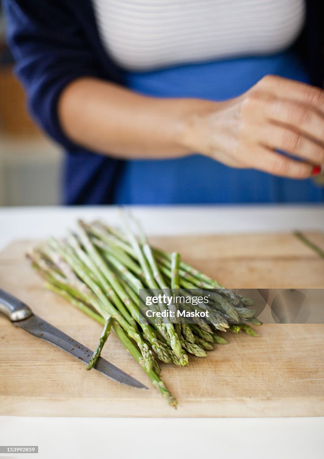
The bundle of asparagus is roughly 12.7 cm across.
